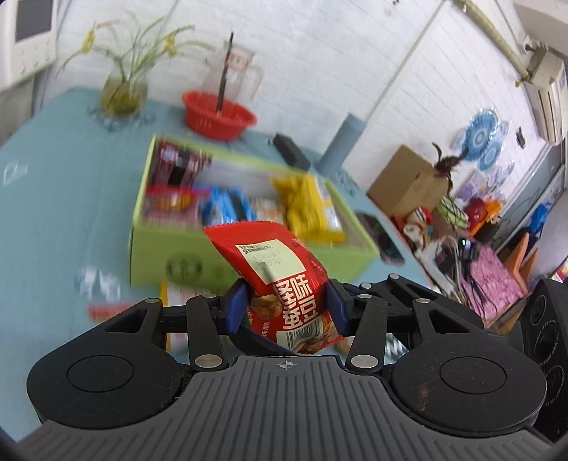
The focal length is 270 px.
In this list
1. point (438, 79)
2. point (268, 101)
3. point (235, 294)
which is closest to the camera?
point (235, 294)

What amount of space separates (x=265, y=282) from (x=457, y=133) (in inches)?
48.69

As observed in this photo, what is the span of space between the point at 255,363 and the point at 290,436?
2.5 centimetres

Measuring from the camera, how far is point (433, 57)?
694mm

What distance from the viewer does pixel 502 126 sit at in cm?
104.5

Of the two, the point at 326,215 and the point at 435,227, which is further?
the point at 435,227

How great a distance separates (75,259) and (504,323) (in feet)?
10.34

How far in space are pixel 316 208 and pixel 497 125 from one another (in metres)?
1.37

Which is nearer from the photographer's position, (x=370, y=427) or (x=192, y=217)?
(x=370, y=427)

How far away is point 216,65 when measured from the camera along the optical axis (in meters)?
0.51

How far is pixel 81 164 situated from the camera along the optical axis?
0.30 m

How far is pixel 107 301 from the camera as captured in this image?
0.653 ft

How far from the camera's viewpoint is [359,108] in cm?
78.4

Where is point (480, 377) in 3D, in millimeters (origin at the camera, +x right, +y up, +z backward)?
(48, -40, -45)

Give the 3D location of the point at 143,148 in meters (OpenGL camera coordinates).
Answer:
(-0.261, 0.132, -0.407)

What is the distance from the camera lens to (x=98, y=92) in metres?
0.47

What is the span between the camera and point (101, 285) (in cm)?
20.7

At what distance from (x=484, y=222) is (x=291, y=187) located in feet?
6.10

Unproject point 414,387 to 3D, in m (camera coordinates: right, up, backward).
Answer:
(0.030, -0.039, -0.049)

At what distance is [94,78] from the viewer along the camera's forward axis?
459mm

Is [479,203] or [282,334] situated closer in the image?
[282,334]

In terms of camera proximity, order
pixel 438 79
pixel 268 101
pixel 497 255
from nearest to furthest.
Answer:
pixel 268 101
pixel 438 79
pixel 497 255

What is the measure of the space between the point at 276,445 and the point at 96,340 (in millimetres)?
61
